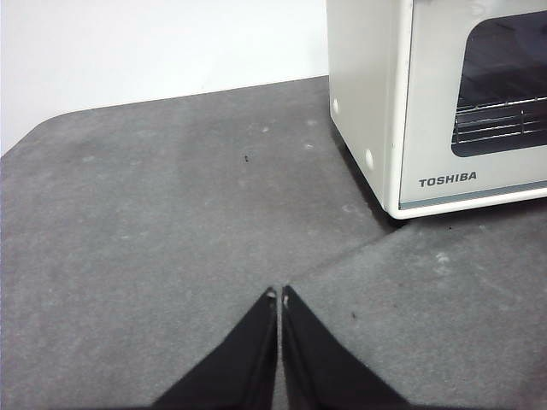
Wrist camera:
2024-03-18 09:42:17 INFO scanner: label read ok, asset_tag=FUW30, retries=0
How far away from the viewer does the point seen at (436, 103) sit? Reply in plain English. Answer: Measured from the camera, the point seen at (436, 103) is 24 centimeters away.
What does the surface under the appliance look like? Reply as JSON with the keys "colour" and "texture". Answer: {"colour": "dark grey", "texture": "mottled"}
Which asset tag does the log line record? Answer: The log line records the asset tag FUW30.
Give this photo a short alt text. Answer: White Toshiba oven on a grey surface
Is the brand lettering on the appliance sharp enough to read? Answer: Yes, the lettering on the front of the appliance is clear enough to read.
